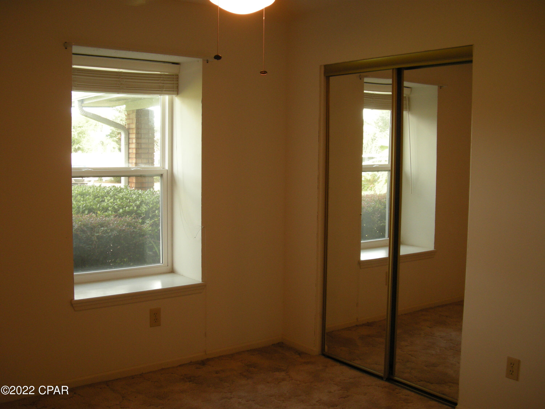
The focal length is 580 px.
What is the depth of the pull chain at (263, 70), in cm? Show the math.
Endpoints: (263, 8), (263, 75)
Actual size ≈ 26.0 cm
Size in pixels = 75 - 8 = 67 px
Depth = focal length * actual size / size in pixels = 580 * 26.0 / 67 = 225.1 cm
